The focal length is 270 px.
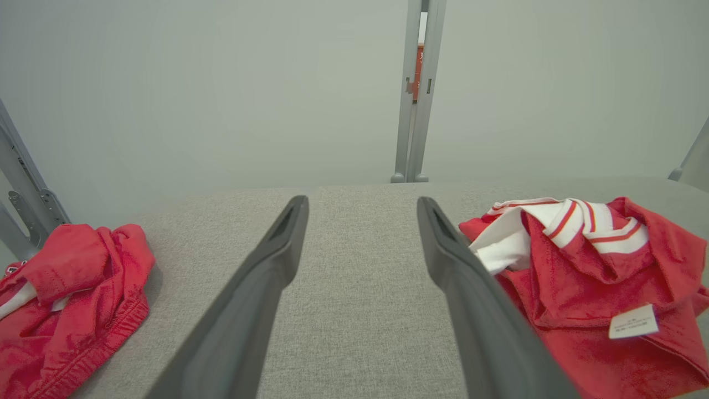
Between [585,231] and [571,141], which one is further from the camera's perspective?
[571,141]

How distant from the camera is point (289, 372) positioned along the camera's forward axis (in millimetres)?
198

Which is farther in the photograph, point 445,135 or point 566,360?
point 445,135

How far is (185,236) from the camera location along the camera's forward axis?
1.104 ft

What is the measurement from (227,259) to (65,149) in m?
0.736

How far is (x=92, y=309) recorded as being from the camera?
203 millimetres

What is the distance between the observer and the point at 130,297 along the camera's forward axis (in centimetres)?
22.8

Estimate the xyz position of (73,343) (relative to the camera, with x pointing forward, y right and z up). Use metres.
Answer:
(0.181, -0.201, -0.110)

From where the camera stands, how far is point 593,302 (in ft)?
0.632

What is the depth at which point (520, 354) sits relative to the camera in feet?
0.169

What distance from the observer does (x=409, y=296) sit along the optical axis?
25.3 centimetres

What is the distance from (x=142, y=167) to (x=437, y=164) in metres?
0.808

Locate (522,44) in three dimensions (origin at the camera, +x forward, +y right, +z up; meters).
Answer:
(0.628, 0.400, 0.346)

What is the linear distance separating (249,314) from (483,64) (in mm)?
751

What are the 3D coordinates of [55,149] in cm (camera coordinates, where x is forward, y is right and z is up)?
(66.4, -77.4, 10.6)

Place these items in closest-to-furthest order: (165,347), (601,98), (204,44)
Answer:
(165,347) → (204,44) → (601,98)

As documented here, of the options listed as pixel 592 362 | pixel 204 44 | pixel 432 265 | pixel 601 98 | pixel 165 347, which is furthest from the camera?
pixel 601 98

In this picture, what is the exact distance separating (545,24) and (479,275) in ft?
2.601

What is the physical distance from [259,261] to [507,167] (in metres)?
0.867

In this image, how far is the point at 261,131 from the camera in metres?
0.692

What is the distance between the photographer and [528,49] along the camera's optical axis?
63.4 cm

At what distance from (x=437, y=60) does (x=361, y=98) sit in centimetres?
19.9

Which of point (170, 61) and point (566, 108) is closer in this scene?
point (170, 61)
